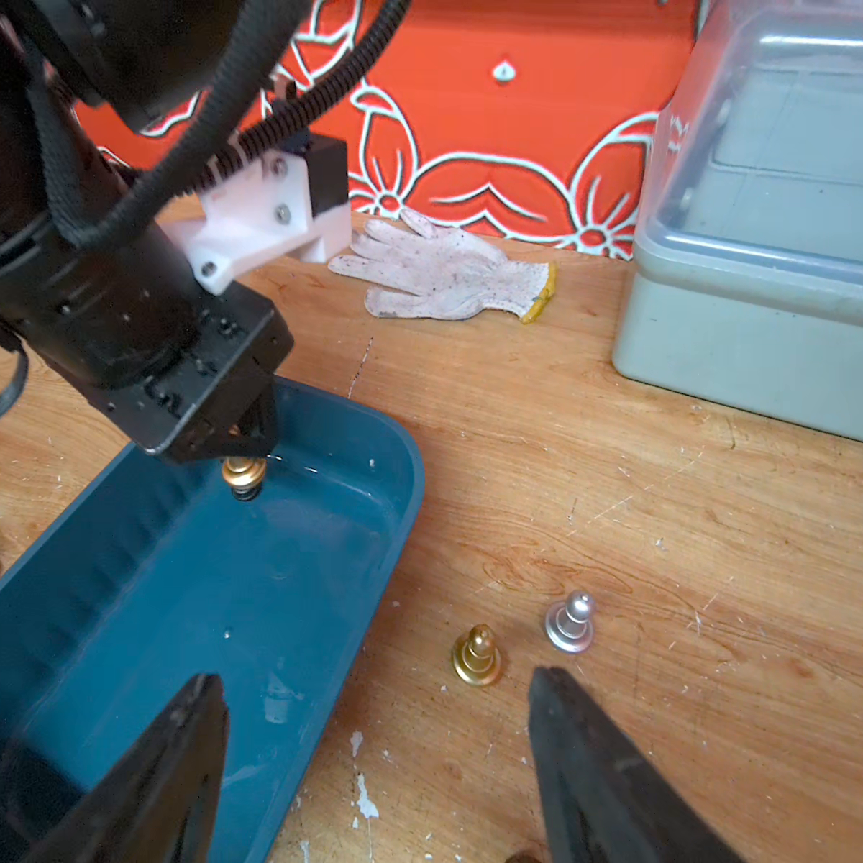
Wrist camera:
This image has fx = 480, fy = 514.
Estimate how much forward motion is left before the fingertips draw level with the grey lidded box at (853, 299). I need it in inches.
8 inches
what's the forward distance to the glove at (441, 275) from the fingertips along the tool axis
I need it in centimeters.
41 centimeters
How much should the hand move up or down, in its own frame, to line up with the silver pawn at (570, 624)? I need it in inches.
Down 4 inches
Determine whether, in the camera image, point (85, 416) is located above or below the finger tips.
Above
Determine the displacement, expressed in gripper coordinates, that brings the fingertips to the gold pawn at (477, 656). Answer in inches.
Right 2 inches, down 5 inches and forward 4 inches
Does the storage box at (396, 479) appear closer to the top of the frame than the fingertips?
Yep
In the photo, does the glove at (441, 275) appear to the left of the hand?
Nope
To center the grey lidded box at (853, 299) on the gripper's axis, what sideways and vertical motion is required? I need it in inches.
Right 10 inches and up 1 inch
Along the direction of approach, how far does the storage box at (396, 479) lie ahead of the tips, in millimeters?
182 millimeters
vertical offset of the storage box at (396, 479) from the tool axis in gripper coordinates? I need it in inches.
Down 3 inches
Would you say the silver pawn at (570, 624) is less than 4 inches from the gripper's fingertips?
Nope
